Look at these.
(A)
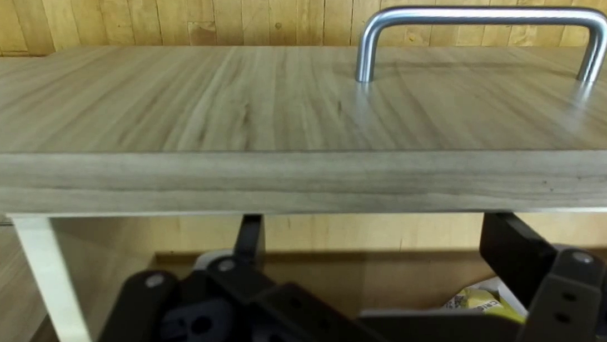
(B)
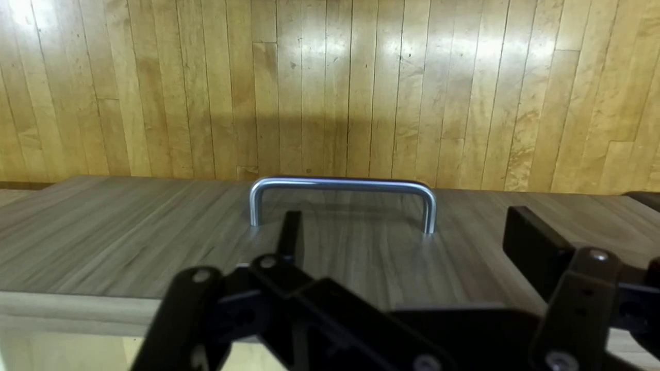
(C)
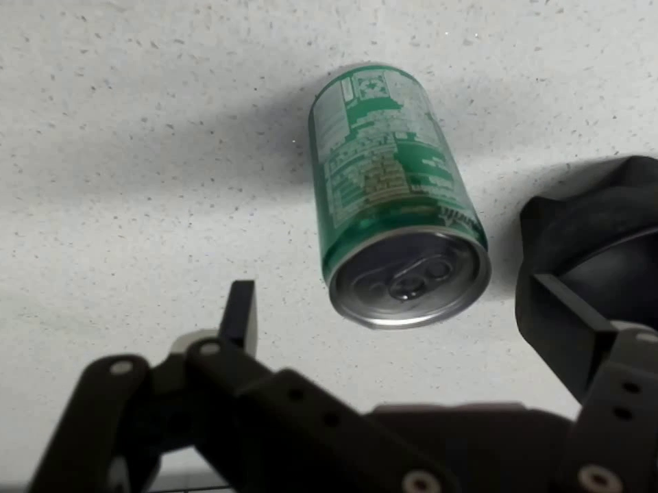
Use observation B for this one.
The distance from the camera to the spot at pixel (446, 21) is 87.8 centimetres.
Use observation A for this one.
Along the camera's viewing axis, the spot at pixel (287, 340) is 8.6 centimetres out.
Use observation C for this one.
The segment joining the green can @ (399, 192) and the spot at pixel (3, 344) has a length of 34.5 centimetres.
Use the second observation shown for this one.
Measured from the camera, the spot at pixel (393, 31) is 89.1 centimetres away.
